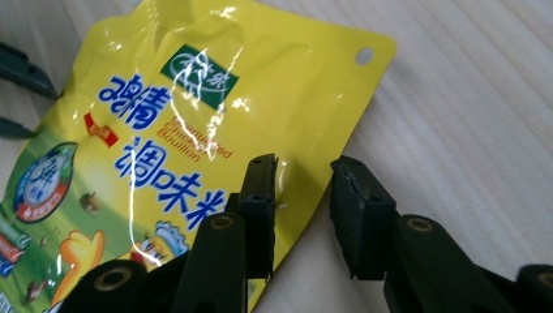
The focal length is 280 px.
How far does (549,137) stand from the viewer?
10.8cm

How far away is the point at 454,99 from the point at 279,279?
0.106 metres

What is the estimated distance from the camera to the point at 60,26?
182 millimetres

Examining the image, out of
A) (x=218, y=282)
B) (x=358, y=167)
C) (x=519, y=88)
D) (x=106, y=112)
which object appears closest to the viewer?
(x=218, y=282)

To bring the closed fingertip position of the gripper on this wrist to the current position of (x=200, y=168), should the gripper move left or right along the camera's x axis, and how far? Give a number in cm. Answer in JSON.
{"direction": "left", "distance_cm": 4.1}

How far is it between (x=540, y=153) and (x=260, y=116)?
11.1 centimetres

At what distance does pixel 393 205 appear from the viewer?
69 mm

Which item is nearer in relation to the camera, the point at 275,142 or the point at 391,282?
the point at 391,282

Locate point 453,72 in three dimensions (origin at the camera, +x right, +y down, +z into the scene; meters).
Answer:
(0.076, -0.036, 0.120)

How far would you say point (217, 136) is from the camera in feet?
0.407

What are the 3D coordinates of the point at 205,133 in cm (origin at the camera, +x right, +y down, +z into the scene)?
(-3.1, -1.0, 12.4)

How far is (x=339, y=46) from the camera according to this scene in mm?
118

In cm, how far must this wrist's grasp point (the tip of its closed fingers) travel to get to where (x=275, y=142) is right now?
1.8

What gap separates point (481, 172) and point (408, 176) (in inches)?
1.06

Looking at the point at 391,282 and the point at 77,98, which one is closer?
the point at 391,282

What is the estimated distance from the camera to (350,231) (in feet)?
0.261

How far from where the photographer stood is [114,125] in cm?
12.8

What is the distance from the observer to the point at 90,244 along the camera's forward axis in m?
0.118

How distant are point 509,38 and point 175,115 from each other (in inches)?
5.72

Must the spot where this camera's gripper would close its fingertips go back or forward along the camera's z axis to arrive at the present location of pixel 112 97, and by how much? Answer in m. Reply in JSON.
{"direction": "forward", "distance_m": 0.026}

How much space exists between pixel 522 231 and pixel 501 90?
0.183 ft

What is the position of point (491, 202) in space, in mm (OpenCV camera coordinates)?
(83, 18, 108)

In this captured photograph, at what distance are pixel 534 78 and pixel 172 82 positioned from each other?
151 millimetres

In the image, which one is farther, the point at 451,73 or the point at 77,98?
the point at 77,98

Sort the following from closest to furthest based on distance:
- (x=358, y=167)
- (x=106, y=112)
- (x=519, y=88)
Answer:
(x=358, y=167)
(x=519, y=88)
(x=106, y=112)

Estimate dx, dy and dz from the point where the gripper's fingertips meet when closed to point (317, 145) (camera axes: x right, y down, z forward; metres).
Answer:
(0.006, -0.011, -0.008)

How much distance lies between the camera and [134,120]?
125 millimetres
